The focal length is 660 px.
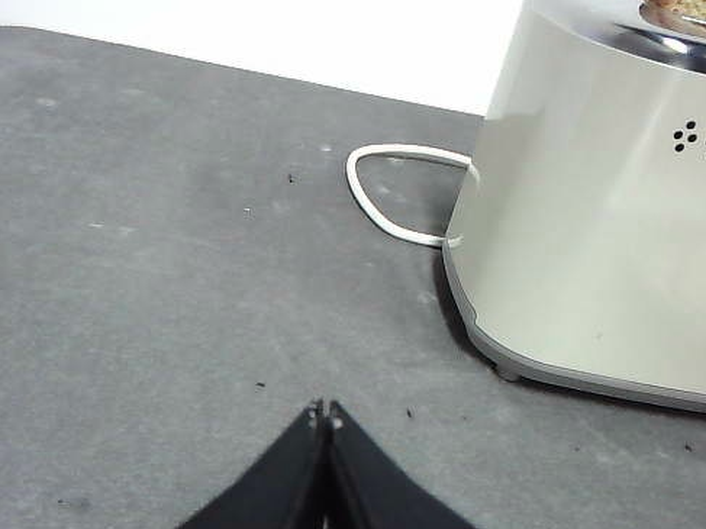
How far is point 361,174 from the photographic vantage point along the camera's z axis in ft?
1.829

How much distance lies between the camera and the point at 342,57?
756mm

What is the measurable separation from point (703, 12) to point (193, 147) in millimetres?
364

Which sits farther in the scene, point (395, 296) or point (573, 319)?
point (395, 296)

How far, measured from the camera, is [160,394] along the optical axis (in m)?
0.294

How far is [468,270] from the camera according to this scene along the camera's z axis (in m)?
0.371

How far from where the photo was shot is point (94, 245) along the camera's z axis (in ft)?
1.264

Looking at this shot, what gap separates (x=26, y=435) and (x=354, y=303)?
192 millimetres

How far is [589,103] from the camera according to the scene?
28.1 cm

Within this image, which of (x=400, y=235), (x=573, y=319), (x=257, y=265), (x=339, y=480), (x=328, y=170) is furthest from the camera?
(x=328, y=170)

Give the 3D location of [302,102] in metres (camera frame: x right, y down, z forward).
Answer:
(-0.053, -0.170, 0.693)

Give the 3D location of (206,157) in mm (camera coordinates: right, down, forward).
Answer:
(-117, -86, 527)

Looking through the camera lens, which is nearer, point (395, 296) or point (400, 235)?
point (395, 296)

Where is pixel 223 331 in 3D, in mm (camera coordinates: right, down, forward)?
(-68, 35, 342)

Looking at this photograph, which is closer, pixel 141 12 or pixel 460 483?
pixel 460 483

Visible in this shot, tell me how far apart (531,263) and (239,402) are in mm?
153

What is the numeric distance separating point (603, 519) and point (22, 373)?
10.37 inches

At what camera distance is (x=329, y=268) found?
1.370 ft

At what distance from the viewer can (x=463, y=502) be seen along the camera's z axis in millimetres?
278

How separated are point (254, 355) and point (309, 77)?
1.665 ft

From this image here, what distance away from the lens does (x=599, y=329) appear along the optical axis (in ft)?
1.053

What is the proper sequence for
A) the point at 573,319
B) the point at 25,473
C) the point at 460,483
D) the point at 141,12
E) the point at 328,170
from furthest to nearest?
the point at 141,12
the point at 328,170
the point at 573,319
the point at 460,483
the point at 25,473

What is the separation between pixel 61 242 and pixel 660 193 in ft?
1.032
